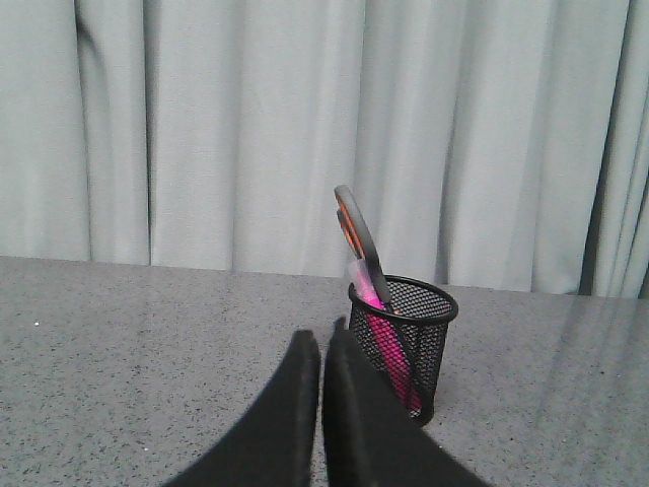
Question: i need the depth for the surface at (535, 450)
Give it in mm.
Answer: 388 mm

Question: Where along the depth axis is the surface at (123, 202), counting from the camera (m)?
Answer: 0.624 m

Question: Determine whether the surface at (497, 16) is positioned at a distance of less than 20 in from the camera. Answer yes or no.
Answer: No

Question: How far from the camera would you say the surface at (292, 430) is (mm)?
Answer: 73 mm

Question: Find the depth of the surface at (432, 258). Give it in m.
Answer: 0.725 m

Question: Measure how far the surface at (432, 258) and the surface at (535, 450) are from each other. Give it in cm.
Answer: 36.0 cm

